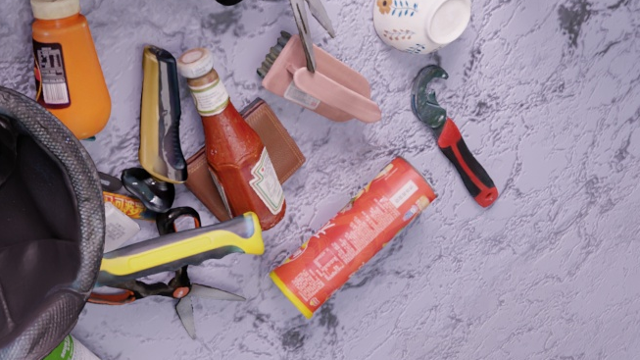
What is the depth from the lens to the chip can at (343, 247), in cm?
107.2
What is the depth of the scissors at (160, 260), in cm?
98.8
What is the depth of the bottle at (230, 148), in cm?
89.0
